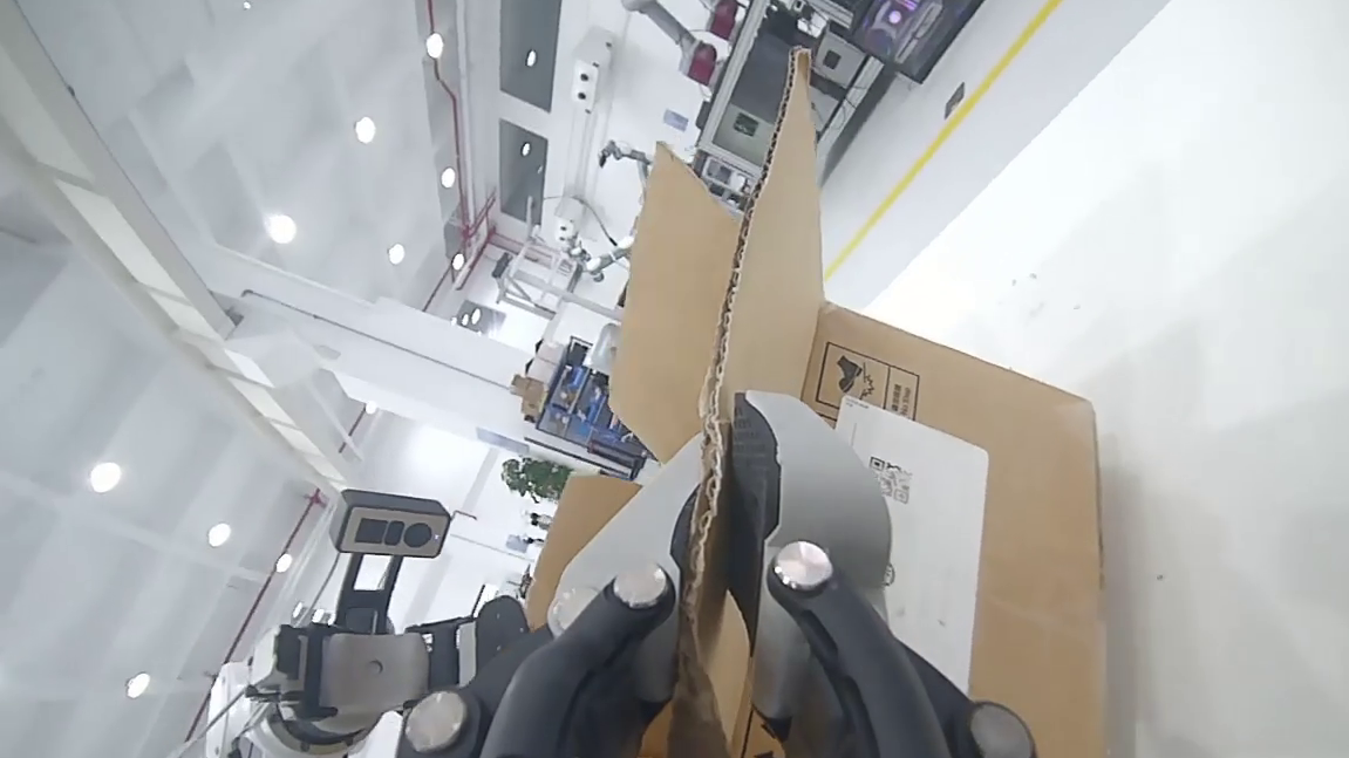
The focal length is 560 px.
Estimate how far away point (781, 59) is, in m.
3.37
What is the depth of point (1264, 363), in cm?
23.1
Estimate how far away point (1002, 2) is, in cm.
205.3
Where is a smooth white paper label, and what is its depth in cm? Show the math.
Pixel: (927, 520)
Edges: (907, 419), (970, 677)
Size in pixels = sqrt((970 - 907)^2 + (677 - 419)^2) = 266 px
Physical size: about 9.5 cm
Depth = focal length * physical size / size in pixels = 560 * 9.5 / 266 = 20.0 cm
